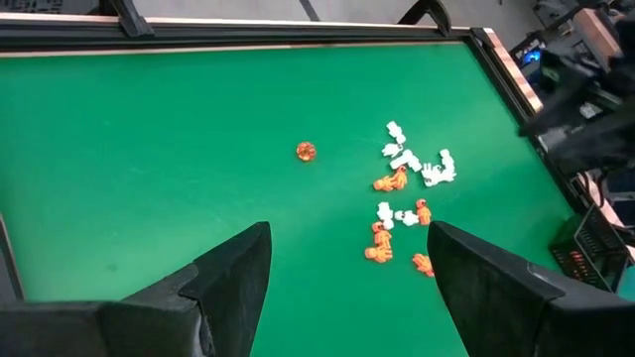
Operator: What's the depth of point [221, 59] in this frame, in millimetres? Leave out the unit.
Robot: 382
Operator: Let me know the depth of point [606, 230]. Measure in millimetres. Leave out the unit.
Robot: 605
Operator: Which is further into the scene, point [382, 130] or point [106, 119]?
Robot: point [382, 130]
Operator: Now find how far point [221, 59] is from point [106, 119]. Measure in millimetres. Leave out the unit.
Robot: 148
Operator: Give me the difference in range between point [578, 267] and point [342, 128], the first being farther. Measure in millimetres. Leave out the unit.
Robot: 94
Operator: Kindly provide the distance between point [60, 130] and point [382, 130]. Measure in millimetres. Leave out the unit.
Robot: 374
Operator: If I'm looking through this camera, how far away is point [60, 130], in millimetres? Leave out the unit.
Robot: 273
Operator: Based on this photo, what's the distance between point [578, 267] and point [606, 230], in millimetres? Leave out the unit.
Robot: 147
